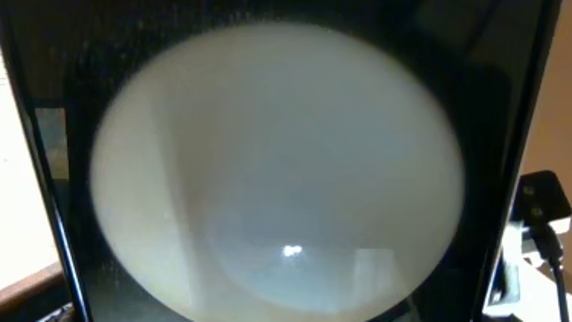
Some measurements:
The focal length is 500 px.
From the camera's viewpoint, is the point at x=14, y=113 closer in than the point at x=115, y=304? (Y/N)
Answer: N
How far into the scene is the point at x=450, y=218, counting from the camera? Give it in inches.
Answer: 3.0
Find the distance between the point at x=102, y=196 and the camera. Give it in inches.
Answer: 2.9
Measure the straight-line distance from the point at x=488, y=186 to the point at x=14, y=113. Give it in inches.
Answer: 9.1
